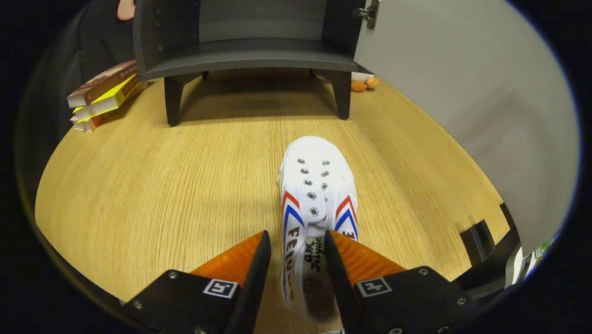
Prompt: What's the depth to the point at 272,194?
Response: approximately 209 mm

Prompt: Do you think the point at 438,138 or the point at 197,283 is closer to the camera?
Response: the point at 197,283

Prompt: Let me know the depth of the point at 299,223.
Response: approximately 137 mm

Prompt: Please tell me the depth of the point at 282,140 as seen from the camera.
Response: approximately 269 mm

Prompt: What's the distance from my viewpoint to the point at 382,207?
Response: approximately 207 mm

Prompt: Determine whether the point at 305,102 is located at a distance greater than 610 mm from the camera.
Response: no

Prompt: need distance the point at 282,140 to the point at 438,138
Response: approximately 331 mm

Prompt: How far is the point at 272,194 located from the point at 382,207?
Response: approximately 129 mm

